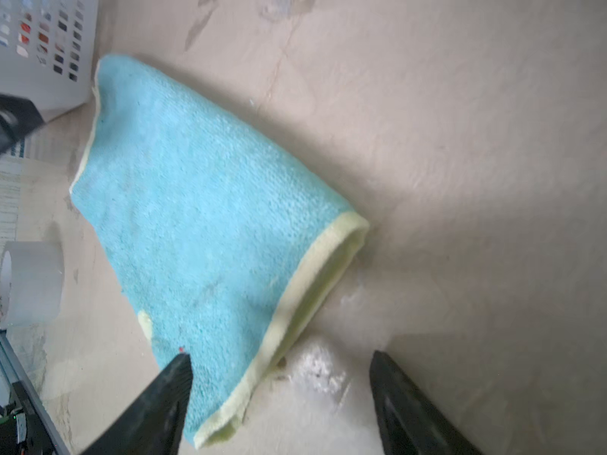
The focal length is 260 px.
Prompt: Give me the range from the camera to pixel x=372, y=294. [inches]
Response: 4.1 inches

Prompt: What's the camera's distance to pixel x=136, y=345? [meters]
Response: 0.195 meters

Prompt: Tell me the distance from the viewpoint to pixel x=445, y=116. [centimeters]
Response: 9.4 centimeters

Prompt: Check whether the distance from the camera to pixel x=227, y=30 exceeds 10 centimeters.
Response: yep

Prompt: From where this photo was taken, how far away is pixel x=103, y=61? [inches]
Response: 7.6 inches

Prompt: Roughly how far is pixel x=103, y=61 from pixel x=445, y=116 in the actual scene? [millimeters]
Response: 251 millimeters

